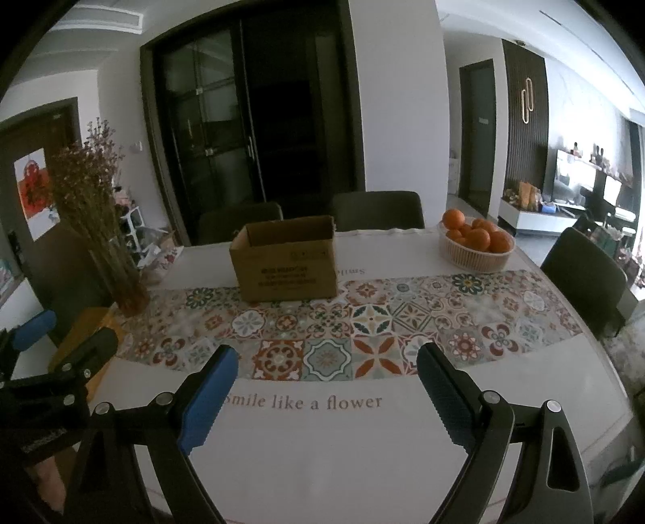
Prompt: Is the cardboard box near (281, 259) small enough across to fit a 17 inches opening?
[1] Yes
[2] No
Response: [1] Yes

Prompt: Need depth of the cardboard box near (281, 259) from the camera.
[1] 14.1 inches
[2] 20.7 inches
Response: [2] 20.7 inches

